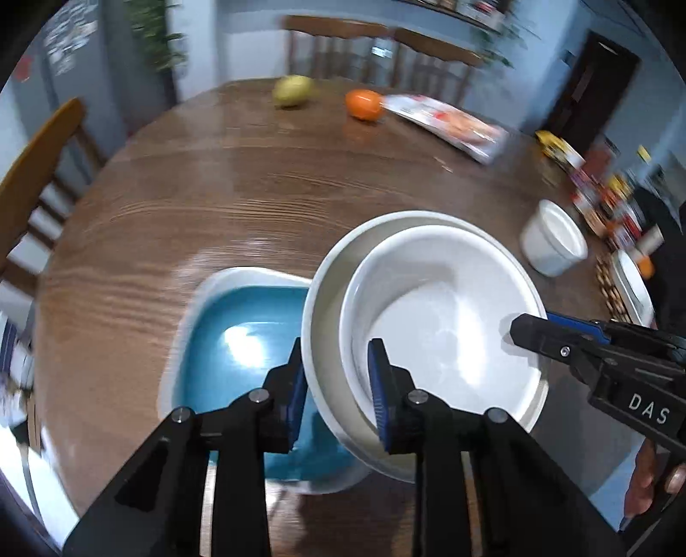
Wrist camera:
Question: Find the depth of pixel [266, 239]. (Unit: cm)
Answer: Approx. 23.9 cm

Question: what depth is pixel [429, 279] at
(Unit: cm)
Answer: Approx. 15.3 cm

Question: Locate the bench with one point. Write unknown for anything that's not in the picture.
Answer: unknown

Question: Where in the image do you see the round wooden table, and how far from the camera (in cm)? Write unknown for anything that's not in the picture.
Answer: [215, 193], 26.1 cm

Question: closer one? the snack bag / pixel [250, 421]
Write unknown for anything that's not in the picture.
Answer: Pixel [250, 421]

